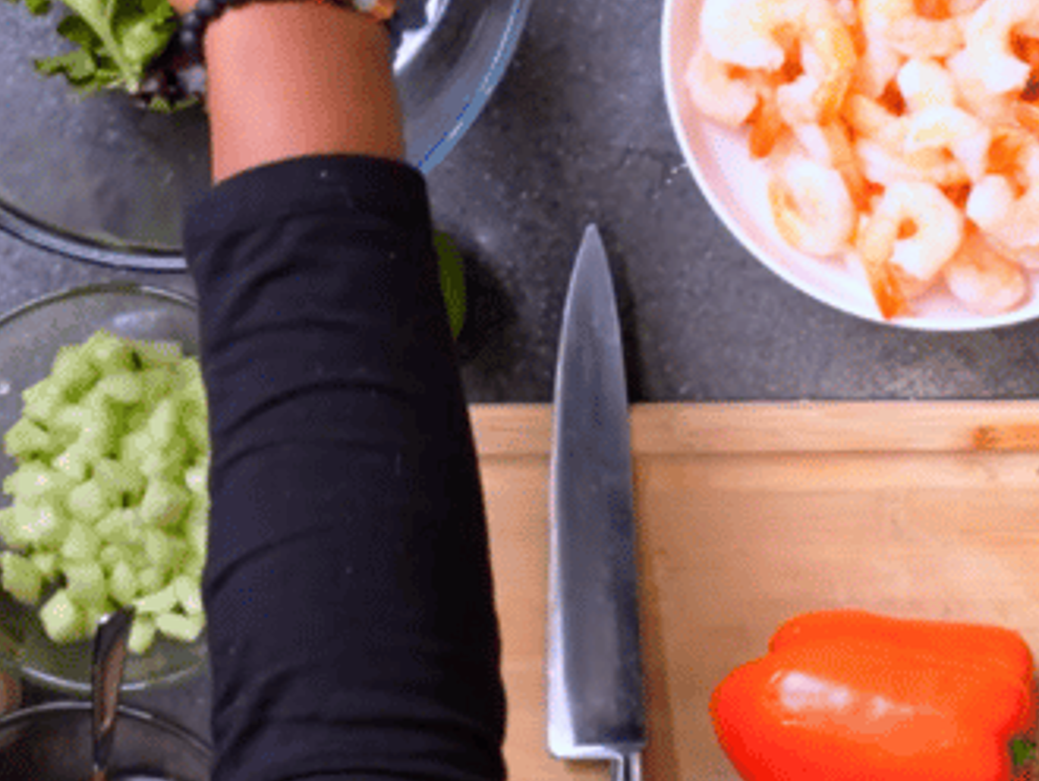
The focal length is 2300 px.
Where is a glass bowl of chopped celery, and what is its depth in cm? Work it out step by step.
Position in the image: (70, 486)
Edge pixels: (61, 691), (80, 288)
Apparent size = sqrt((80 - 61)^2 + (691 - 288)^2) = 403 px
Actual size ≈ 14.7 cm
Distance = focal length * actual size / apparent size = 2300 * 14.7 / 403 = 83.9 cm
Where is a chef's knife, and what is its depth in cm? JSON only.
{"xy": [606, 647], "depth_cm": 87.2}
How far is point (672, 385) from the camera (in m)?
0.912
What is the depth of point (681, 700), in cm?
90.3
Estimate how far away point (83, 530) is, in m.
0.828
